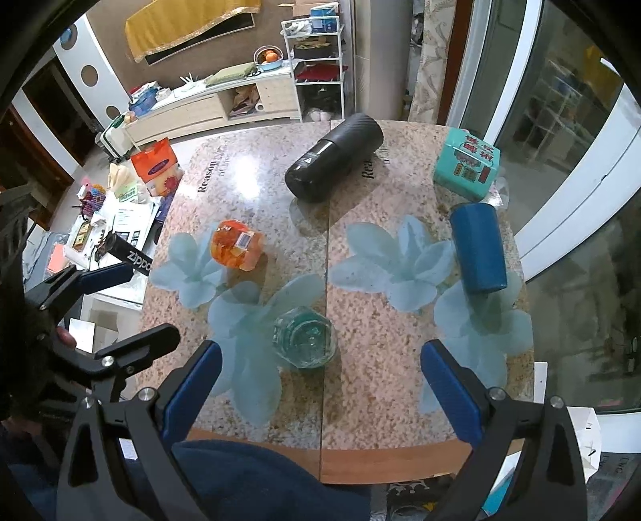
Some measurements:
**Distance from the surface at column 293, row 218 to the orange packet @ column 236, row 251? (Use missing if it's out of view.)**
approx. 0.113m

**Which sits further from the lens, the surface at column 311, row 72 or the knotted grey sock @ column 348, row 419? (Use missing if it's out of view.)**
missing

**Does this frame include the blue cylinder? (yes/no)**
yes

**Find the depth of the teal box. (Use missing if it's out of view.)**
approx. 0.294m

**Measured from the camera, is the black cylinder @ column 335, row 160 farther than the surface at column 359, row 88? (yes/no)
(Use missing if it's out of view.)**
no

**How much distance separates the camera from the surface at column 356, row 115?**
approx. 0.354m

